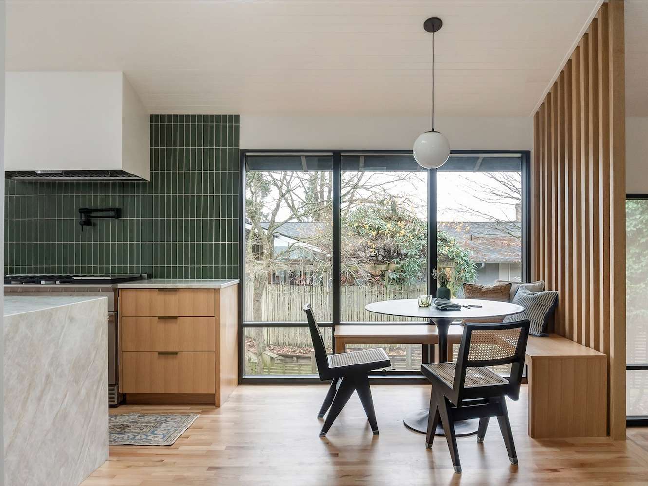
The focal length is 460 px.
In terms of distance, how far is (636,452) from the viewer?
2603 millimetres

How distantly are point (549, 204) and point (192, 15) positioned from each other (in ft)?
10.1

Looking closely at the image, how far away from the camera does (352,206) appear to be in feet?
13.8

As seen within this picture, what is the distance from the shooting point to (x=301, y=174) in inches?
166

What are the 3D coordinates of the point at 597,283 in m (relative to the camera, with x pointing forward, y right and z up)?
(2.98, 1.82, -0.27)

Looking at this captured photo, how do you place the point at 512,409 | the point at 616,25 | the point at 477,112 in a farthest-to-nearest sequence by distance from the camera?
1. the point at 477,112
2. the point at 512,409
3. the point at 616,25

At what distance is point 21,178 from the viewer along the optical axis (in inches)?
158

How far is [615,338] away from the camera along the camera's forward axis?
8.98 feet

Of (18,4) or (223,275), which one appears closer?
(18,4)

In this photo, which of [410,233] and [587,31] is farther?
[410,233]

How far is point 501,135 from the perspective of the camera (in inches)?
163

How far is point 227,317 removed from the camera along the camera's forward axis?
378cm

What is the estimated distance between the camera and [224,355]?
368 centimetres

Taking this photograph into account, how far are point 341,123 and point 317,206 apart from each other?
78 centimetres

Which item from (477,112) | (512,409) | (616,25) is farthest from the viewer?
(477,112)

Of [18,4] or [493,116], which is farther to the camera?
[493,116]

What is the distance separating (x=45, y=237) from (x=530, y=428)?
4.20m

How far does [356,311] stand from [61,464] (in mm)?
2574

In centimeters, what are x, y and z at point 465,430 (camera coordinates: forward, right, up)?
(291, 91, -120)

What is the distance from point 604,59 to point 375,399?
2.89m

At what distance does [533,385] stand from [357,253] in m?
1.85

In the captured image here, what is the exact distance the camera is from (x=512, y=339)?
2.37 m

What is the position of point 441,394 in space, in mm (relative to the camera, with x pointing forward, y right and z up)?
(2543, 660, -849)
